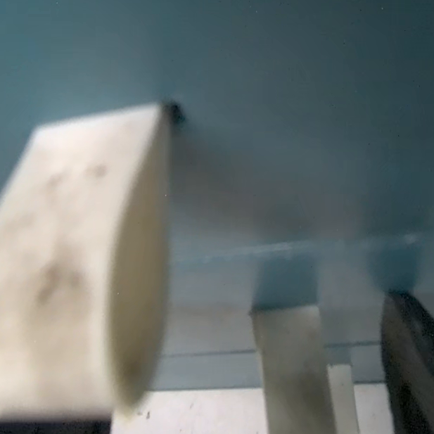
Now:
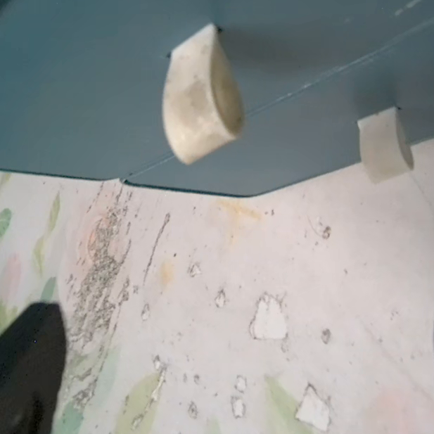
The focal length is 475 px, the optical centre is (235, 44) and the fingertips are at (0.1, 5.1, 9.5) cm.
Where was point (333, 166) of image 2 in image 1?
[237, 382]
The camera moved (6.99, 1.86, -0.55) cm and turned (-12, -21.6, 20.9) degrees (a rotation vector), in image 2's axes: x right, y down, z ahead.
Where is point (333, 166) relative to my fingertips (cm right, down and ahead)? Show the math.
In image 1: (237, 382)
Lens distortion: small
Corrected for the turn = (237, 382) rotated by (12, 21.6, -20.9) degrees = (518, 226)
Disparity in x = 518 - 333 = 185 px
Pixels from centre = 518 - 235 = 283 px
Depth = (focal length * move right - pixels from centre * move ahead) / disparity = (475 * 6.99 - 283 * (-0.55)) / 185 = (3320.25 - (-155.65)) / 185 = 3475.9 / 185 = 18.8 cm
Right of the camera ≈ 3.9 cm
Down from the camera ≈ 4.5 cm
From the fingertips = (right, down, depth) - fingertips = (3.9, 4.5, 18.8) - (0.1, 5.1, 9.5) = (3.8, -0.6, 9.3) cm
Would the fingertips close on that exact spot? no
